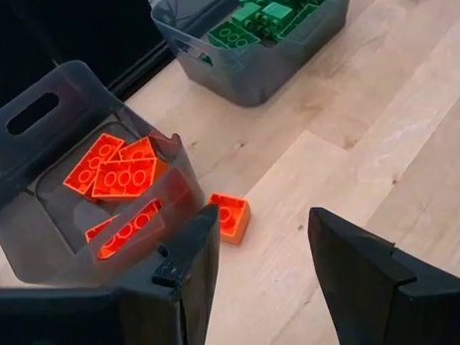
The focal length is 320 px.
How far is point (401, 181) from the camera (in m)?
0.257
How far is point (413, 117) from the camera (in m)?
0.285
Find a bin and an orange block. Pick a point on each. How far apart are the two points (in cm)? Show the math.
Bin: pixel (22, 151), depth ≈ 32.7 cm
Orange block: pixel (78, 181), depth ≈ 30.1 cm
Offset across the image ≈ 7.7 cm
Depth offset = 32.7 − 30.1 = 2.6 cm
Distance = √(offset across the image² + depth offset²) = √(7.7² + 2.6²) = 8.1 cm
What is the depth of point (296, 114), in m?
0.317
